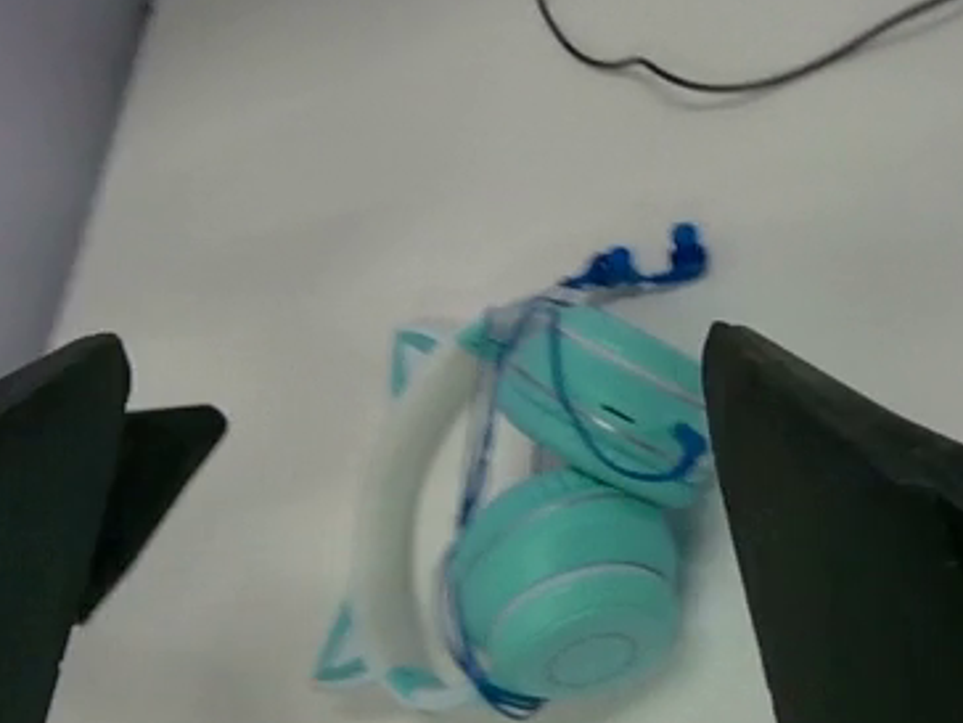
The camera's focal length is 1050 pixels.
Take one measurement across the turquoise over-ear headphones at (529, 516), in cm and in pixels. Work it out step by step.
True span ≈ 18.9 cm
Endpoints: (484, 700), (594, 261)
Apparent span = √((594 - 484)² + (700 - 261)²) = 453 px
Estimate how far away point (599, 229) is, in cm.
48.8
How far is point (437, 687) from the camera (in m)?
0.428
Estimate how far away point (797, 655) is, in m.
0.113
